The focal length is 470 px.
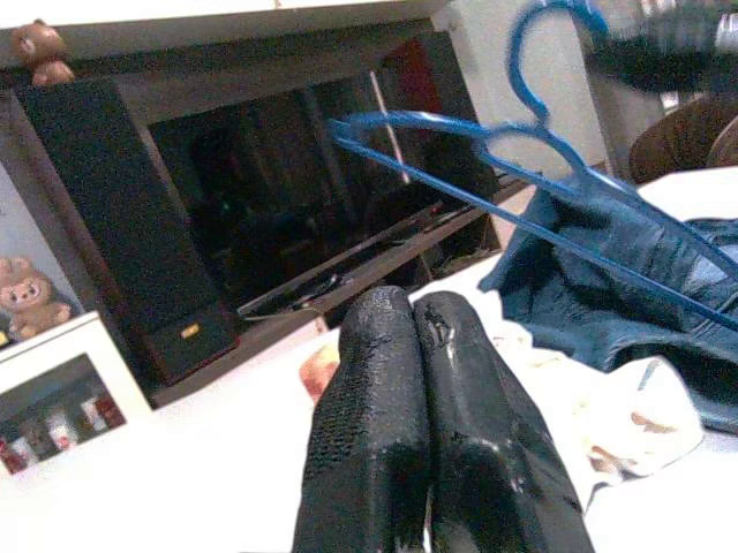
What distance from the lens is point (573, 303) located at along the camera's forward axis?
466mm

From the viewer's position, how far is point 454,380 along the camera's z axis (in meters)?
0.07

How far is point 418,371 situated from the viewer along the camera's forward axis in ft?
0.23

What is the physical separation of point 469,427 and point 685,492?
25.2 cm

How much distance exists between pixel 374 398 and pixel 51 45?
1.48 meters

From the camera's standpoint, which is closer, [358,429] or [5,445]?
[358,429]

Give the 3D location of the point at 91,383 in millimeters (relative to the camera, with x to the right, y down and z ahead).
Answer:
(-670, 258, 1107)

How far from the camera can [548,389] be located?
12.48 inches

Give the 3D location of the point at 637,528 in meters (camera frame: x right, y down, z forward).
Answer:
(0.131, 0.127, 0.233)

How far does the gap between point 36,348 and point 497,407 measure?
1236 millimetres

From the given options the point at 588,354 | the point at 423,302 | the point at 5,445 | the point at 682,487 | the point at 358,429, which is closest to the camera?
the point at 358,429

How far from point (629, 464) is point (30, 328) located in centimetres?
144.4

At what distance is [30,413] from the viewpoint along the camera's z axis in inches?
41.18

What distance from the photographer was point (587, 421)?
0.913 ft

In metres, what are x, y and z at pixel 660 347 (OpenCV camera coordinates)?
(0.188, 0.048, 0.308)

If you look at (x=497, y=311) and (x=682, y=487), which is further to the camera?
(x=497, y=311)

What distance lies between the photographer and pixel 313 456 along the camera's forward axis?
0.206 feet

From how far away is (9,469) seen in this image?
101.2cm

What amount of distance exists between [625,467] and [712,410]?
0.07 metres

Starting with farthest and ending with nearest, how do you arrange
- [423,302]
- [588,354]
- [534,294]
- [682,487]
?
[534,294] → [588,354] → [682,487] → [423,302]

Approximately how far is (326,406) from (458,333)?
2.4 cm

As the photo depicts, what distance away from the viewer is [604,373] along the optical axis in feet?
1.03

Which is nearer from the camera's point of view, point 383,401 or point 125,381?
point 383,401
